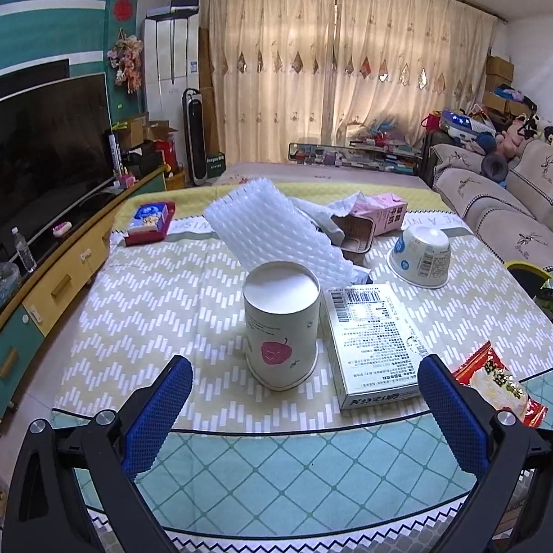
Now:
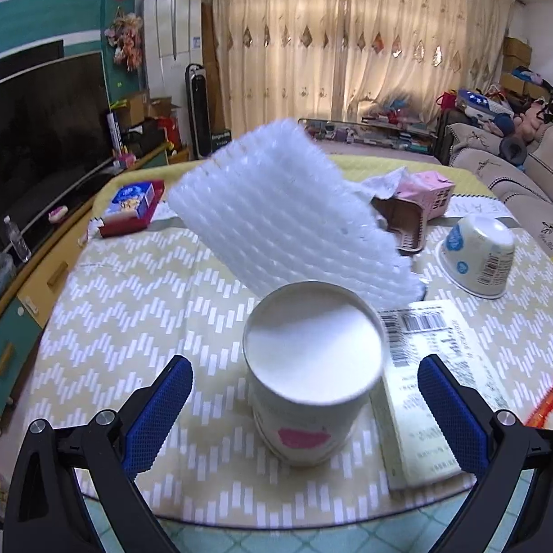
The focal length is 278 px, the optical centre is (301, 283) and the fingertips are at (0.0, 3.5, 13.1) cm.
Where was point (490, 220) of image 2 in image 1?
[430, 228]
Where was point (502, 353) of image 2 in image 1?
[435, 325]
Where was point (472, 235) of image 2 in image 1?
[411, 240]
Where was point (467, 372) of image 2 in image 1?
[394, 328]
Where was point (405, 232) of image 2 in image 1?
[360, 240]
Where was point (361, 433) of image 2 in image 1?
[320, 371]
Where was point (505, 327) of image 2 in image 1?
[441, 308]
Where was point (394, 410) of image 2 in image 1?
[338, 350]
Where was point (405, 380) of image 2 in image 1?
[346, 329]
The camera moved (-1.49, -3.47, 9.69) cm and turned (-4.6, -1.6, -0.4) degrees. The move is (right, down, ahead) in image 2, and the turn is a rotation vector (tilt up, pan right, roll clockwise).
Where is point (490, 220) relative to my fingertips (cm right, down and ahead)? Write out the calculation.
In image 1: (430, 228)
Lens distortion: too large to triangulate
Estimated depth ≈ 23.7 cm
Right of the camera ≈ 19.8 cm
Down from the camera ≈ -6.6 cm
Offset = (right, down, depth) - fingertips = (19.8, -6.6, 23.7) - (0.0, 3.5, 13.1) = (19.8, -10.1, 10.6) cm
Between the fingers? no
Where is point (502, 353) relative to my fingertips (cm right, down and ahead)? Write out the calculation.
In image 1: (435, 325)
Lens distortion: too large to triangulate
Estimated depth ≈ 19.0 cm
Right of the camera ≈ 17.5 cm
Down from the camera ≈ 6.1 cm
Offset = (right, down, depth) - fingertips = (17.5, 6.1, 19.0) - (0.0, 3.5, 13.1) = (17.5, 2.6, 5.9) cm
Between the fingers? no
